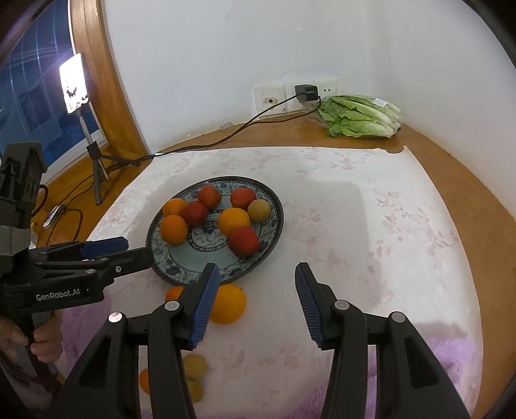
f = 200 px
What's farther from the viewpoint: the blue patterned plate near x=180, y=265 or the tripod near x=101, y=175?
the tripod
